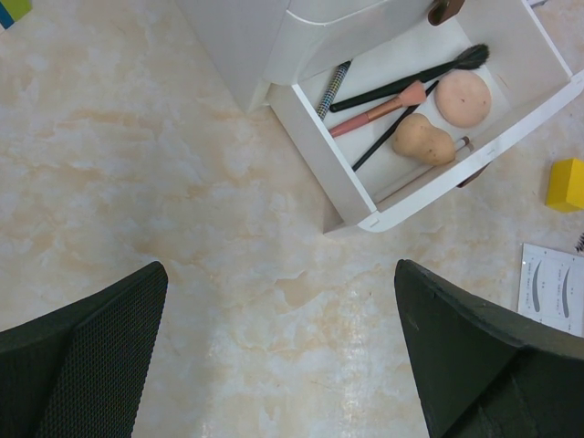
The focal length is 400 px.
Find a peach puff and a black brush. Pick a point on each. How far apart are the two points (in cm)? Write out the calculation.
Peach puff: pixel (462, 98), depth ≈ 38.4 cm
Black brush: pixel (416, 78), depth ≈ 37.8 cm
Difference across the image ≈ 5.0 cm
Depth difference = 38.4 - 37.8 = 0.6 cm
Total distance = √(difference across the image² + depth difference²) = √(5.0² + 0.6²) = 5.0 cm
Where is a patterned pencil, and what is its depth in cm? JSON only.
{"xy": [332, 88], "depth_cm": 36.2}
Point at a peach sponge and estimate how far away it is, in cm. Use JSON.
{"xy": [423, 139], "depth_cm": 33.9}
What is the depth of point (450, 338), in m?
0.100
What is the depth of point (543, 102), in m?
0.340
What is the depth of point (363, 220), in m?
0.289
